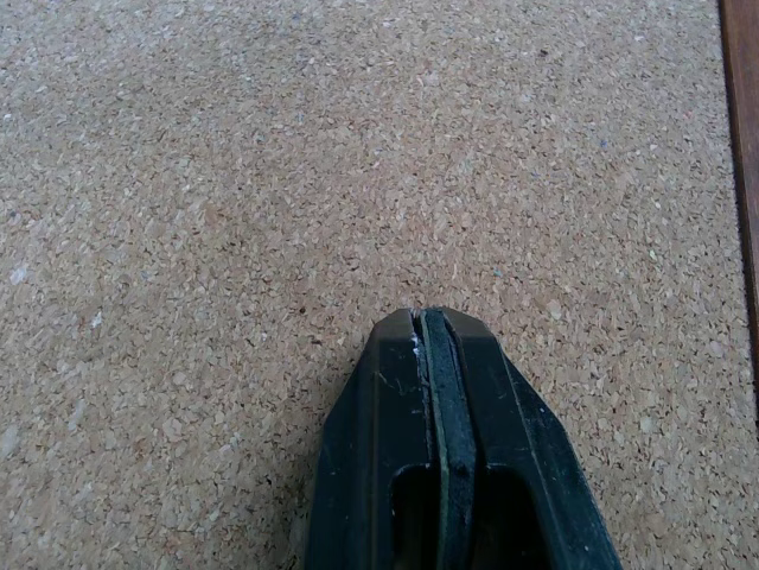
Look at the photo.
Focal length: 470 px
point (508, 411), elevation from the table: 3 cm
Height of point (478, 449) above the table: 4 cm
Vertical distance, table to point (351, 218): 0 cm
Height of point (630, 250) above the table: 0 cm
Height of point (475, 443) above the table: 4 cm
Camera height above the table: 10 cm
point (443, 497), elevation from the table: 4 cm
